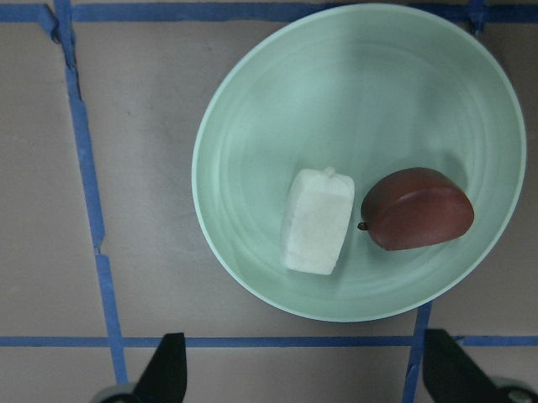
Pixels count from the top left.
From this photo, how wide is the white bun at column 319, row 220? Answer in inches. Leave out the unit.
1.5
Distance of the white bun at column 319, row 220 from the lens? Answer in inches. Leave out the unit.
8.8
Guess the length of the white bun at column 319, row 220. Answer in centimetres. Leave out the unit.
6.3
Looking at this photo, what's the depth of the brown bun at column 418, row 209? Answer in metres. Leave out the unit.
0.227
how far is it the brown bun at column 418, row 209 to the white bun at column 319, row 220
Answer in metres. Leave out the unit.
0.059
